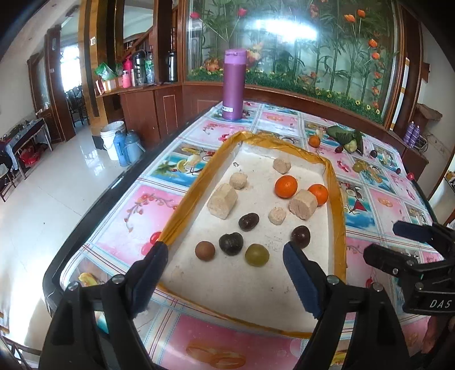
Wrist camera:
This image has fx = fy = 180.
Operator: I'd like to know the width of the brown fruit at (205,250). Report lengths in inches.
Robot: Around 0.8 in across.
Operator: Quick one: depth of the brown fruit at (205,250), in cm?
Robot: 17.2 cm, roughly.
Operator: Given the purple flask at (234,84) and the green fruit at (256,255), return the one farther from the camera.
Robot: I'd go with the purple flask.
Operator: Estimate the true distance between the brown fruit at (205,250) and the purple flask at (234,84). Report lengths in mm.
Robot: Around 441 mm, point to point.
